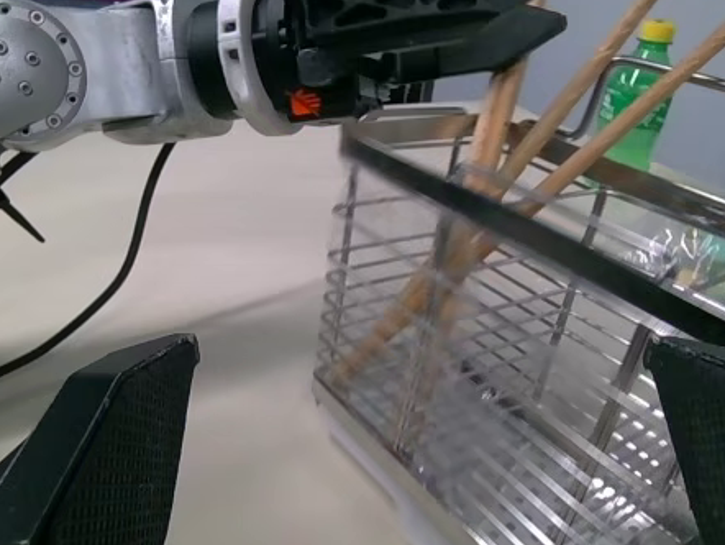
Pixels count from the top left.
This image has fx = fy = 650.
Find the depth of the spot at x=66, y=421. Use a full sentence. Judging by eye, the spot at x=66, y=421 is 6.6 centimetres from the camera.
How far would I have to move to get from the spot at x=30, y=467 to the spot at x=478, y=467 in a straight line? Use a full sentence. Measured in 3D, the distance from the spot at x=30, y=467 to the spot at x=478, y=467 is 19.8 centimetres.
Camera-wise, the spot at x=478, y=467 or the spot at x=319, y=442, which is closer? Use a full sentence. Between the spot at x=478, y=467 and the spot at x=319, y=442, the one more in the foreground is the spot at x=478, y=467.
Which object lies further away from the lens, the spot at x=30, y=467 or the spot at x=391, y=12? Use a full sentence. Between the spot at x=30, y=467 and the spot at x=391, y=12, the greater distance from the camera belongs to the spot at x=391, y=12.
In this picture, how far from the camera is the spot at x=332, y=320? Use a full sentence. The z-distance from the camera to the spot at x=332, y=320 is 28.9 centimetres.
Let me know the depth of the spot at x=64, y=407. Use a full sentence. Looking through the camera, the spot at x=64, y=407 is about 6.9 centimetres away.
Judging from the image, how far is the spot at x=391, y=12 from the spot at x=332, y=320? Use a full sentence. As the crow flies, the spot at x=391, y=12 to the spot at x=332, y=320 is 12.9 centimetres.
